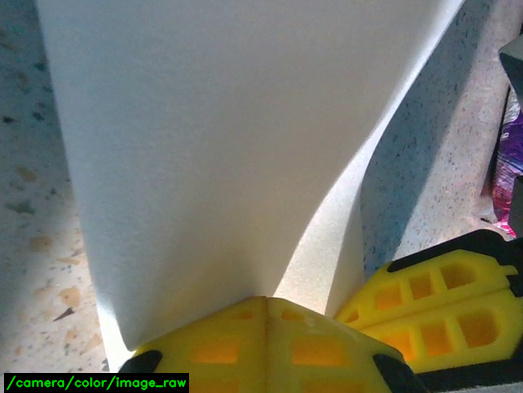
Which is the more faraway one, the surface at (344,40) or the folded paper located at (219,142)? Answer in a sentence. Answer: The surface at (344,40) is the more distant one.
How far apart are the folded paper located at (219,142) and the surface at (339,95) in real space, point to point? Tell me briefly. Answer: Looks like 44 mm.
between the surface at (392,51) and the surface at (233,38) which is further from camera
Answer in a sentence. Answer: The surface at (392,51) is the farther one.
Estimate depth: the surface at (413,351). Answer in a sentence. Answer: Its depth is about 98 mm.
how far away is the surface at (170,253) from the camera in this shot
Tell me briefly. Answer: Close to 72 mm.
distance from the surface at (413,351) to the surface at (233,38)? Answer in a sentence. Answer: I get 97 mm.
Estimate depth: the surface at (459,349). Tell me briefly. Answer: Estimated at 89 mm.
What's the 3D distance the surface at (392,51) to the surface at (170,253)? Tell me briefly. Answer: Best guess: 98 mm.
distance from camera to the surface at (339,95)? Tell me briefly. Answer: Roughly 99 mm.
